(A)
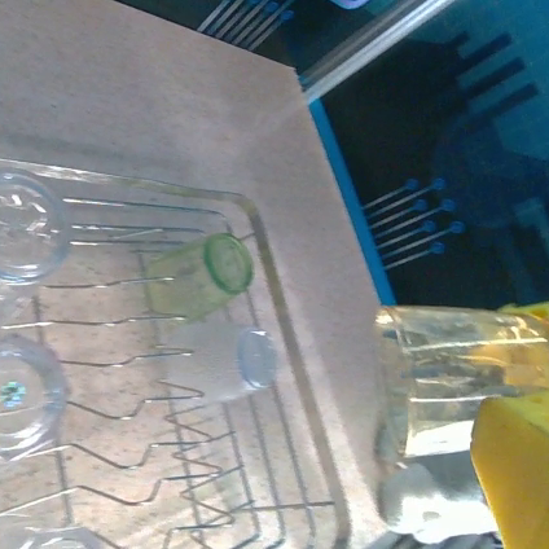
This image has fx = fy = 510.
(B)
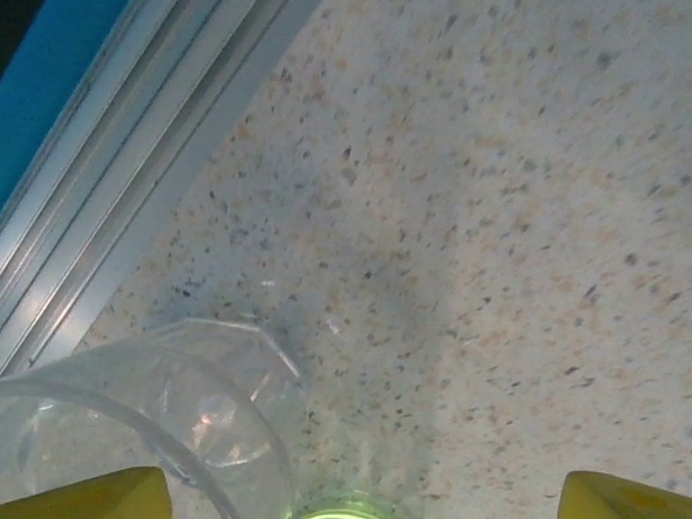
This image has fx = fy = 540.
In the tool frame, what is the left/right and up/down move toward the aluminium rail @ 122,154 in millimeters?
Slide 84 millimeters to the left and 35 millimeters up.
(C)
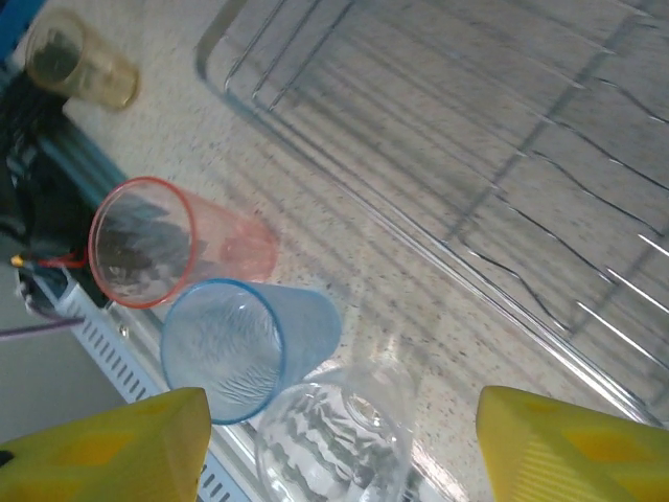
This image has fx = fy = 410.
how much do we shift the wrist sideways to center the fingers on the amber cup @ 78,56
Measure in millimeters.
Best guess: 243 millimeters to the left.
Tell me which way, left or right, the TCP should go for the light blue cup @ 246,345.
Looks like left.
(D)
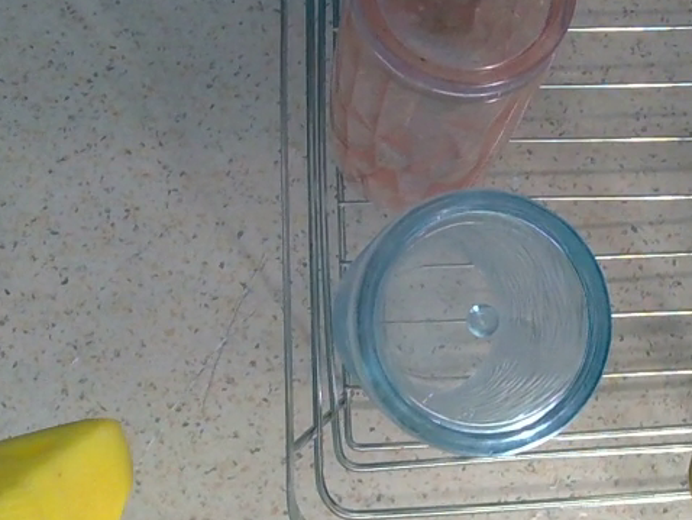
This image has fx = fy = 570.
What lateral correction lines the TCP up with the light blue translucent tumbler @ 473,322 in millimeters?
It comes to 16 millimeters to the right.
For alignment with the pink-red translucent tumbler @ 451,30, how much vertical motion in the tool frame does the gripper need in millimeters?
57 millimeters up in the wrist view.
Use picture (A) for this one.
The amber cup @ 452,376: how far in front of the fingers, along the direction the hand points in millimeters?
Close to 102 millimeters.
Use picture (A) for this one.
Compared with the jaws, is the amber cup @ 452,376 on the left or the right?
Going by the photo, right.
